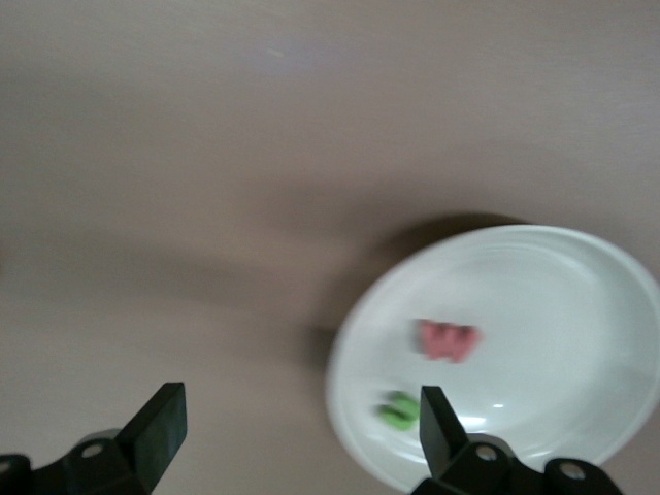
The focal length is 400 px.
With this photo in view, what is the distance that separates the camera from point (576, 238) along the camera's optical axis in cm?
20.8

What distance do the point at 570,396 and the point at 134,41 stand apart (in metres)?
0.328

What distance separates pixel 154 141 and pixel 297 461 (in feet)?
0.768

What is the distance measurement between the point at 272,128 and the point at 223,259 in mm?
80

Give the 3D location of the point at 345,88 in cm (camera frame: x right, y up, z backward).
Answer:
(0.7, 8.1, -20.0)

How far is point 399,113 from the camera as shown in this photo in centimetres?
20.4

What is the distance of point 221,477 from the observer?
0.291m

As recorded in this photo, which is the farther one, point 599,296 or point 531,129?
point 599,296

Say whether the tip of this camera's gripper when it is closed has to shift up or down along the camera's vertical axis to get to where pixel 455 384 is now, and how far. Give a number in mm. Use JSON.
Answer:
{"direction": "down", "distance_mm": 28}

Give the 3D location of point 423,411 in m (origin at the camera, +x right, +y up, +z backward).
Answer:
(0.032, -0.057, -0.140)

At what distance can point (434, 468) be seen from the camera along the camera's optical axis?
12.4 cm

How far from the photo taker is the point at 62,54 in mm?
193

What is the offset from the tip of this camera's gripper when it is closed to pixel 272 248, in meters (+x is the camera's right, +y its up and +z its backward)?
(-0.023, 0.060, -0.065)

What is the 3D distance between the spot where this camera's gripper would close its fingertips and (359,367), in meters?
0.088

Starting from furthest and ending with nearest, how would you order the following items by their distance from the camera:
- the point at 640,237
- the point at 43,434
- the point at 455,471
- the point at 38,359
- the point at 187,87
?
the point at 43,434 → the point at 38,359 → the point at 640,237 → the point at 187,87 → the point at 455,471

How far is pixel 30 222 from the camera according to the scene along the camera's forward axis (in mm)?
222

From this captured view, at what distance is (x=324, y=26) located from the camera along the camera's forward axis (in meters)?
0.190

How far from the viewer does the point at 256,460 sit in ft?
0.937

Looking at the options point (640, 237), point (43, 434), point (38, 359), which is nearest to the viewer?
point (640, 237)

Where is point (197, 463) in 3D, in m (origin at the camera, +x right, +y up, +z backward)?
(-0.098, -0.155, -0.286)

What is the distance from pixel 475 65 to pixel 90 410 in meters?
0.318

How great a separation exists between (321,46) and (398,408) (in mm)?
221

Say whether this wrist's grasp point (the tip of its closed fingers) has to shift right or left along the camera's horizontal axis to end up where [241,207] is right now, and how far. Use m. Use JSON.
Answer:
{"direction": "left", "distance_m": 0.039}

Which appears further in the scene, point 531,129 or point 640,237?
point 640,237

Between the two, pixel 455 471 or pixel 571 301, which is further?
pixel 571 301

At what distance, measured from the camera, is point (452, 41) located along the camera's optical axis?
0.193 metres

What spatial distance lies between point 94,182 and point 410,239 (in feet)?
0.581
